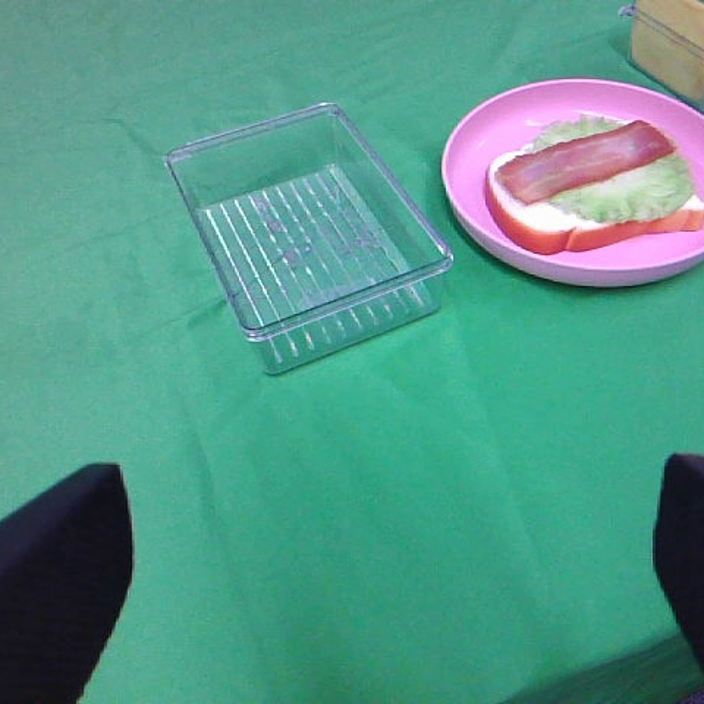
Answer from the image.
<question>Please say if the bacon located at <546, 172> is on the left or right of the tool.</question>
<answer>right</answer>
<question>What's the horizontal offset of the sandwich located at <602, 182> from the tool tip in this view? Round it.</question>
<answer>15 cm to the right</answer>
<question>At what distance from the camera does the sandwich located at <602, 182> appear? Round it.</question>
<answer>~50 cm</answer>
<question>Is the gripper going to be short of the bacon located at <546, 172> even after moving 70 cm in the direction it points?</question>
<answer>no</answer>
